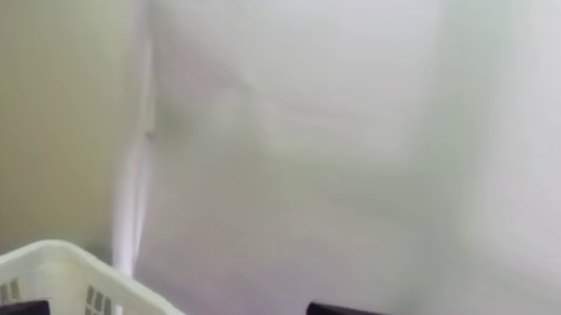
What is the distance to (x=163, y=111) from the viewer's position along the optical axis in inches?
28.53

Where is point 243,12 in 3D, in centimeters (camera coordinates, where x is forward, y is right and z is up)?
(62.7, -4.7, 21.7)

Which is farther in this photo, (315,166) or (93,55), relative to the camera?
(93,55)

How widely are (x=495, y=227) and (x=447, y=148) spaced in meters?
0.13

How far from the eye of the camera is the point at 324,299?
68.8 cm

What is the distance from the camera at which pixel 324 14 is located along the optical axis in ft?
1.92

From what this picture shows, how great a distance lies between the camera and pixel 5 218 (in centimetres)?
102.0

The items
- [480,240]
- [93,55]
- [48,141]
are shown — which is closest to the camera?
[480,240]

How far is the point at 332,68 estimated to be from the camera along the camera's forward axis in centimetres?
60.1

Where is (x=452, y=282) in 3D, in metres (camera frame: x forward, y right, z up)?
(0.600, 0.265, -0.175)

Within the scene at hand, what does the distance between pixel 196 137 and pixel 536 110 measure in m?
0.52

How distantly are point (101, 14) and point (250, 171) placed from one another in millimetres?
392

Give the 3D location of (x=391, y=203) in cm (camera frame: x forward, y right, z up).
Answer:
(61.7, 16.3, -6.2)

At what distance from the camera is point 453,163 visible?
571mm

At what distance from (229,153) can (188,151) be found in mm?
80

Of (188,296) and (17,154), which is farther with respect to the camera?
(17,154)

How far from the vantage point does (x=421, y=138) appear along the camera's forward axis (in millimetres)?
580

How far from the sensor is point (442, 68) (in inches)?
21.41

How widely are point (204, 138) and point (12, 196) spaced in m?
0.65

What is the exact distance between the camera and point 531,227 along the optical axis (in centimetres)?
54.0

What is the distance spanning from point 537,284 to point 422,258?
0.19 m

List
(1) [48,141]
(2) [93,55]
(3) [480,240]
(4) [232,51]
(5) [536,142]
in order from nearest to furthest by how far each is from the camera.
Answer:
(5) [536,142] < (3) [480,240] < (4) [232,51] < (2) [93,55] < (1) [48,141]

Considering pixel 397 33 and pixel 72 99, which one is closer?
pixel 397 33
